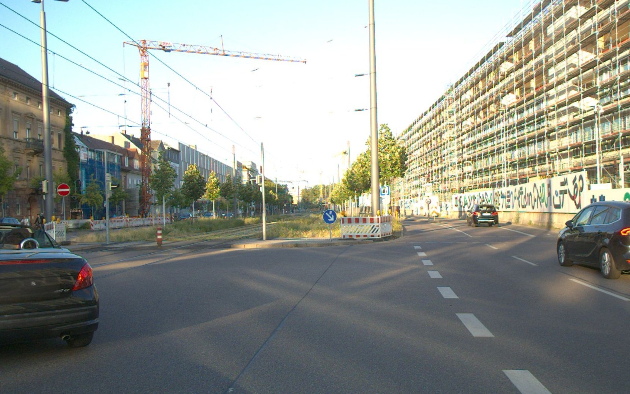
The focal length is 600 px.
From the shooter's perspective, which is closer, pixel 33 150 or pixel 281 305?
pixel 281 305

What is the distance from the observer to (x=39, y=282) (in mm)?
5941

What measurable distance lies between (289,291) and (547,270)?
6759 mm

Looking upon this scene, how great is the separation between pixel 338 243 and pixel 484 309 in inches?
628

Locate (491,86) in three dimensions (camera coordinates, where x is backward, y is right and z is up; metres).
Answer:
(-78.30, 23.19, 13.85)

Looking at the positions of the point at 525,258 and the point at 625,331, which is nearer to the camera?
the point at 625,331

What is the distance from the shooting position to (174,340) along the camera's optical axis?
22.9 feet

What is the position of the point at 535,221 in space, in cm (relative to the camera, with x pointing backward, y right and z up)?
(-4082, 1512, -162)

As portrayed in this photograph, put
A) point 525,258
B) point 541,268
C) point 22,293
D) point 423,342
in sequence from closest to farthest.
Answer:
point 22,293
point 423,342
point 541,268
point 525,258

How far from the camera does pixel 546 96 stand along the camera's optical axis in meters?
62.2

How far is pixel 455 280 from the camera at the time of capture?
1244 centimetres

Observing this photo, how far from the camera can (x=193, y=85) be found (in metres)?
26.1

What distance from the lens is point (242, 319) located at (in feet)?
27.0

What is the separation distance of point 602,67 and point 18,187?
57016 millimetres

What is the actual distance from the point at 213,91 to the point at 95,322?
79.7ft

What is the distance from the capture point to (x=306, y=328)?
25.0ft

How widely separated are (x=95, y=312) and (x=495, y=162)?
241ft

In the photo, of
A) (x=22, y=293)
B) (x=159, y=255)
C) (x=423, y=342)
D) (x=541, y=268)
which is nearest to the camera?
(x=22, y=293)

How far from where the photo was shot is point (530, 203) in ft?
139

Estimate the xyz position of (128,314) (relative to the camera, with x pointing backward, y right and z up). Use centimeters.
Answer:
(-890, -279, -167)

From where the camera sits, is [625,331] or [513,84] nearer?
[625,331]

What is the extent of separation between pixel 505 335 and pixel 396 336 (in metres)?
1.28

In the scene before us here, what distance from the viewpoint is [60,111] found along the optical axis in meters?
73.6
